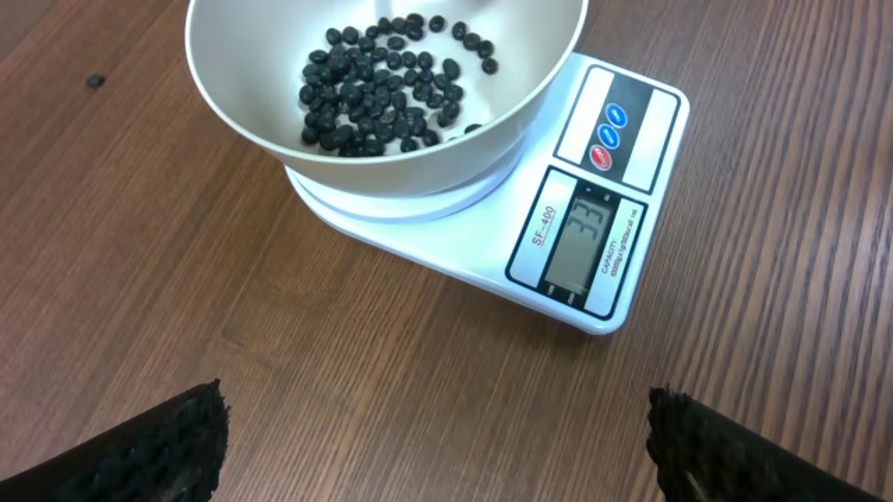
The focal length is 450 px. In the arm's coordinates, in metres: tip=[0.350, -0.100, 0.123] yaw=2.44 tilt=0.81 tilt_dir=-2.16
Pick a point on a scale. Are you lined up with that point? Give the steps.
Scale: pixel (537, 232)
Spot straight below the gripper: (479, 414)
Offset right in the picture ≈ 0.032 m
Offset up in the picture ≈ 0.087 m
Picture right, in the arm's axes = (cos(yaw), sin(yaw)) = (cos(2.44), sin(2.44)) = (-0.764, 0.645)
Picture up, in the arm's axes = (-sin(yaw), cos(yaw)) = (-0.645, -0.764)
Move = offset right · picture right + offset up · picture up = 0.032 · (-0.764, 0.645) + 0.087 · (-0.645, -0.764) = (-0.081, -0.046) m
Target = tip + move = (0.350, -0.100) + (-0.081, -0.046) = (0.269, -0.146) m
Length of the move = √((-0.081)² + (-0.046)²) = 0.093 m
Lined up (within 0.02 m)? 0.093 ≥ 0.02, so no
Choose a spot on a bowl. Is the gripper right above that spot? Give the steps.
Bowl: pixel (253, 36)
Spot straight below the gripper: (479, 414)
Offset right in the picture ≈ -0.105 m
Offset up in the picture ≈ 0.176 m
Picture right, in the arm's axes = (cos(yaw), sin(yaw)) = (cos(2.44), sin(2.44)) = (-0.764, 0.645)
Picture up, in the arm's axes = (-sin(yaw), cos(yaw)) = (-0.645, -0.764)
Move = offset right · picture right + offset up · picture up = -0.105 · (-0.764, 0.645) + 0.176 · (-0.645, -0.764) = (-0.033, -0.202) m
Target = tip + move = (0.350, -0.100) + (-0.033, -0.202) = (0.317, -0.302) m
Length of the move = √((-0.033)² + (-0.202)²) = 0.205 m
Lined up (within 0.02 m)? 0.205 ≥ 0.02, so no
